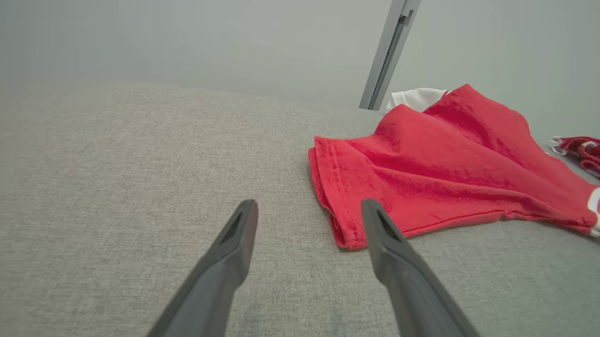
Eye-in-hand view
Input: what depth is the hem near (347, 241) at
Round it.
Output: 7 inches.
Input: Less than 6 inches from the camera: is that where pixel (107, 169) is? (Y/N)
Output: N.
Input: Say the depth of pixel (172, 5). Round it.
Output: 23 inches.
